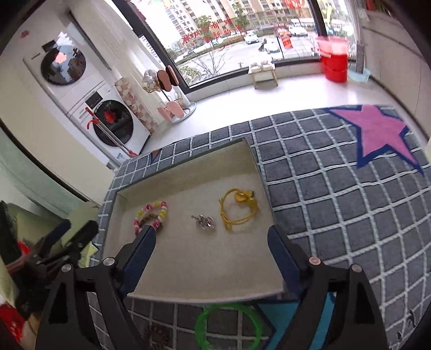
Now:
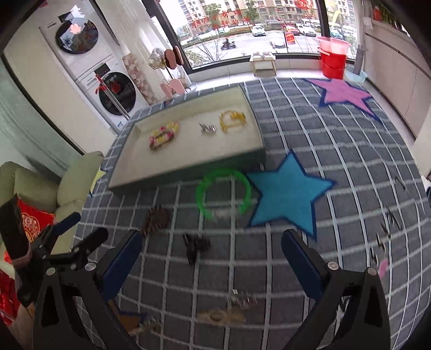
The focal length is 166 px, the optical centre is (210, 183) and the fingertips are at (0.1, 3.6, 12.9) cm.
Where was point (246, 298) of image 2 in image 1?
out of view
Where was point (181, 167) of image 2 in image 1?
[173, 294]
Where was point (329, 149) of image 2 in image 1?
[369, 251]
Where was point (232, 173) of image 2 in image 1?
[238, 307]
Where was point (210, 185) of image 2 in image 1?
[212, 312]
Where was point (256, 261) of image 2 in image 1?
out of view
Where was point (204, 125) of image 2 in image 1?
[199, 217]
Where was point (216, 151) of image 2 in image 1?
[218, 264]
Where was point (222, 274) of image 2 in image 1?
out of view
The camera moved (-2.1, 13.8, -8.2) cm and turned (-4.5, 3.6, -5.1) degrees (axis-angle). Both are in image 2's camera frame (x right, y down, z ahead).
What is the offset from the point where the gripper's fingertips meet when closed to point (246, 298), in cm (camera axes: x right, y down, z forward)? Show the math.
Same point in image 1: out of view, so can't triangulate
Depth ≈ 14.8 cm
Right of the camera ≈ 3.9 cm
Down from the camera ≈ 12.7 cm
From the fingertips = (right, down, depth) - fingertips = (3.9, 12.7, 14.8) - (0.1, 3.6, 12.9) = (3.8, 9.1, 1.9) cm
Between the fingers? no
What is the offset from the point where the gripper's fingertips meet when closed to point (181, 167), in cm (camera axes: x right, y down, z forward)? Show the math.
Same point in image 1: (173, 294)
Lens distortion: too large to triangulate
Depth ≈ 23.4 cm
Right of the camera ≈ -4.3 cm
Down from the camera ≈ -2.3 cm
From the fingertips = (right, down, depth) - fingertips = (-4.3, -2.3, 23.4) - (0.1, 3.6, 12.9) = (-4.4, -5.9, 10.5) cm
Between the fingers? no
